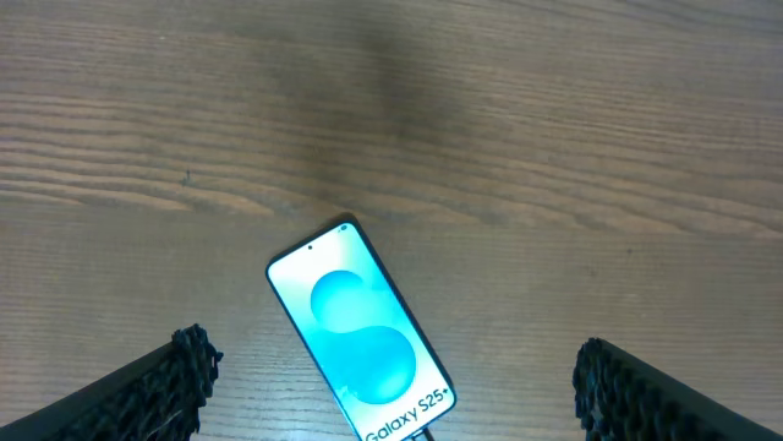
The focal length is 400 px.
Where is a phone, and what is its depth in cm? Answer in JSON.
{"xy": [373, 355], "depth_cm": 28.3}
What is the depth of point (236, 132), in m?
0.304
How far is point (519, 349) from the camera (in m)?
0.305
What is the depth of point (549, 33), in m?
0.348
